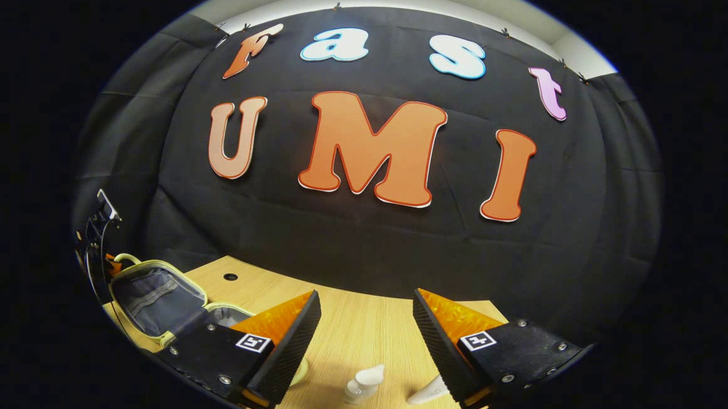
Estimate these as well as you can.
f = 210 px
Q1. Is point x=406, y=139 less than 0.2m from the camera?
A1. no

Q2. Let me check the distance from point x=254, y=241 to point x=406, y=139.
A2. approx. 58.7cm

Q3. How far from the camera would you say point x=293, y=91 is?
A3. approx. 48.9cm

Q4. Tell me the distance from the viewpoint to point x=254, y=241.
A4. approx. 59.7cm

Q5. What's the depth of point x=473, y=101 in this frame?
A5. approx. 43.7cm

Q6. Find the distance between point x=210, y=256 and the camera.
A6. approx. 61.7cm

